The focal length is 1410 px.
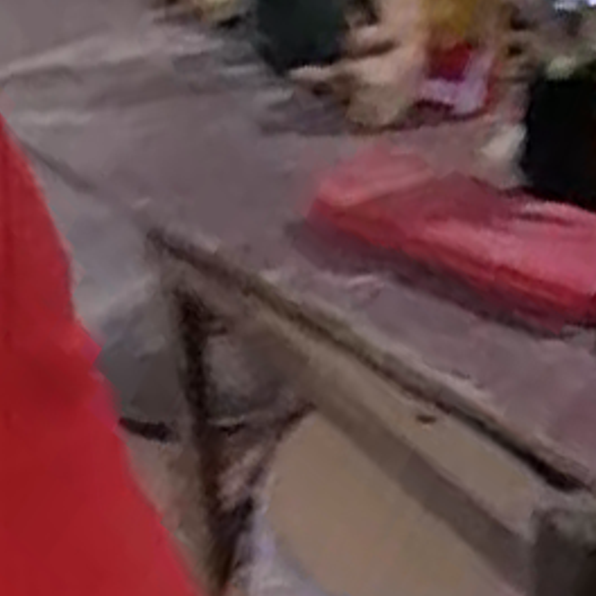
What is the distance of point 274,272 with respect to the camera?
1.101m

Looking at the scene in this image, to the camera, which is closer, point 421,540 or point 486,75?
point 421,540

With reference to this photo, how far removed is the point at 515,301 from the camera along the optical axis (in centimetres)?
104.6

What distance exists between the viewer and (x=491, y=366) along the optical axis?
99.7 cm

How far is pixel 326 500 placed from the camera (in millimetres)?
1202

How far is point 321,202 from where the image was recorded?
122.7 centimetres

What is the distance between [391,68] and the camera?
1411 mm

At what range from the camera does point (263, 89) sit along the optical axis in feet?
4.705

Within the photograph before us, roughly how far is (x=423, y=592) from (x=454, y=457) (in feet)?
0.413

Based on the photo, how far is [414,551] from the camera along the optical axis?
111.2cm

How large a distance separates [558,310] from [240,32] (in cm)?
62.1

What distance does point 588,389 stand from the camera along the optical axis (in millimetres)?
971

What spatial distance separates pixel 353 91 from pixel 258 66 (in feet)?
0.376

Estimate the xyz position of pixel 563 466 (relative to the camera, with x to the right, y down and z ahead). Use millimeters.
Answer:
(176, 112, 932)

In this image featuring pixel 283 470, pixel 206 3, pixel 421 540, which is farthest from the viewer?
pixel 206 3

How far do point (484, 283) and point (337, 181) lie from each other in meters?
0.209

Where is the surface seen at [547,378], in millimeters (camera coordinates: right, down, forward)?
(174, 56, 984)

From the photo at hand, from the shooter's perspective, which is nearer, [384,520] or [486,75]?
[384,520]

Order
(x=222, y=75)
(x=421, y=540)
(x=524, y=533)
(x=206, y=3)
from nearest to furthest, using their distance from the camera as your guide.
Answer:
(x=524, y=533) → (x=421, y=540) → (x=222, y=75) → (x=206, y=3)

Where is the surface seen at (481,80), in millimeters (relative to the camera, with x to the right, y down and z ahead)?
(170, -200, 1335)

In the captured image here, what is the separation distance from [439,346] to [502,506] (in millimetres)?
125

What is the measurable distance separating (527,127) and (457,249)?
0.498ft

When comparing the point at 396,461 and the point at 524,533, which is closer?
the point at 524,533
